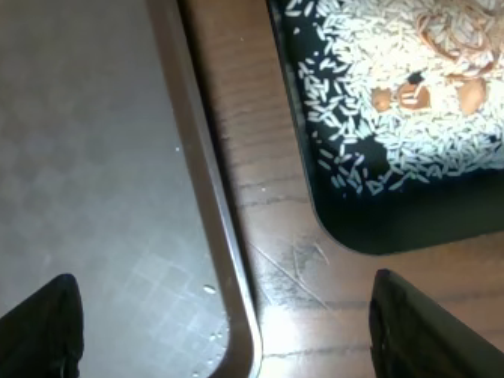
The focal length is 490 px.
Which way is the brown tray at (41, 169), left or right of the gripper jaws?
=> left
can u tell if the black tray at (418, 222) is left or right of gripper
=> right
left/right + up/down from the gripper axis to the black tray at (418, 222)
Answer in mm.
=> 84 mm right, then 46 mm down
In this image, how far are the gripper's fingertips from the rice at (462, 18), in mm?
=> ~170 mm
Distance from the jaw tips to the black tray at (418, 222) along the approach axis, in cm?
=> ~9.9 cm
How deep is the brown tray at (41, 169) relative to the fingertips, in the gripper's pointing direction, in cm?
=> ~12.8 cm
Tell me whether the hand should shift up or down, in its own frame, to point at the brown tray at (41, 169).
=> down
